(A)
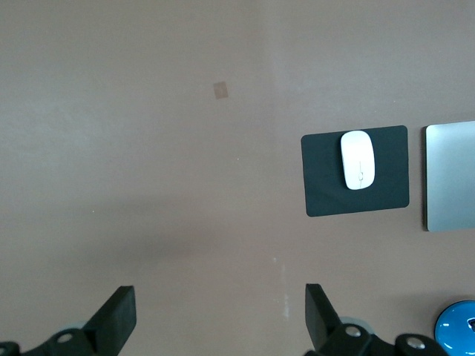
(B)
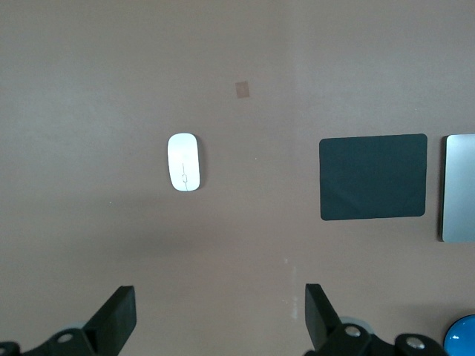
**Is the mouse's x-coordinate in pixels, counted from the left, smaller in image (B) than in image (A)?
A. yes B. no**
A

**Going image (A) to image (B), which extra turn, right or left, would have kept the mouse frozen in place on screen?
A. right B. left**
B

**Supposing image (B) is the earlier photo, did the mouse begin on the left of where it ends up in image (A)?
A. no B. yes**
B

